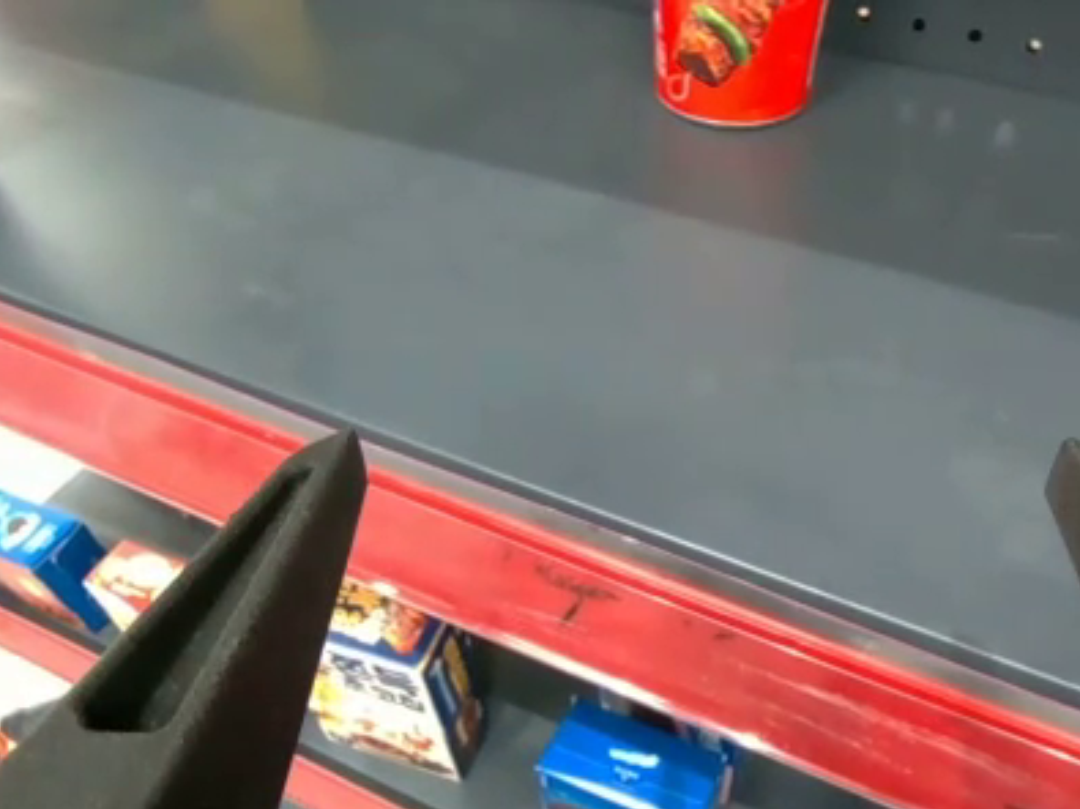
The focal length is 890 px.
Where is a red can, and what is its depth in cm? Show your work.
Position in the image: (736, 45)
Edge pixels: (657, 62), (813, 62)
Size in pixels = 813 - 657 = 156 px
Actual size ≈ 6.5 cm
Depth = focal length · actual size / size in pixels = 890 · 6.5 / 156 = 37.1 cm
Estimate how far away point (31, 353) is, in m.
0.305
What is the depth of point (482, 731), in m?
0.581
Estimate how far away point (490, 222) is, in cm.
33.5
